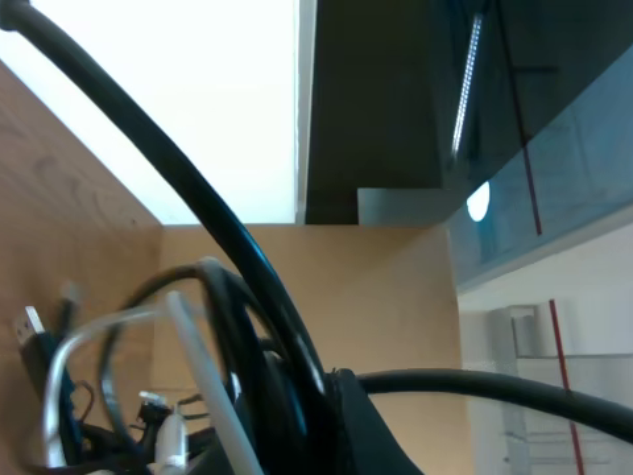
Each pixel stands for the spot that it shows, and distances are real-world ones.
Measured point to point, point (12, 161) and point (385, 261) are 841 mm apart.
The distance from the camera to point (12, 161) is 522 mm.
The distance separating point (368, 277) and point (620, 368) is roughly 2294 mm.
